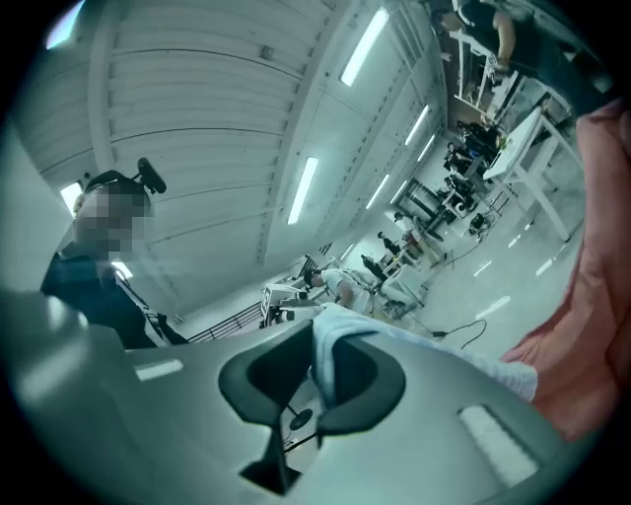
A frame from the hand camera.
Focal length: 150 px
- closer to camera (the spot at (x=193, y=324) vs the spot at (x=192, y=224)): The spot at (x=192, y=224)
- nearest pick (the spot at (x=281, y=166), the spot at (x=416, y=178)): The spot at (x=281, y=166)
- the spot at (x=236, y=311) depth: 323 cm
- the spot at (x=349, y=179) vs the spot at (x=228, y=269) closest: The spot at (x=228, y=269)
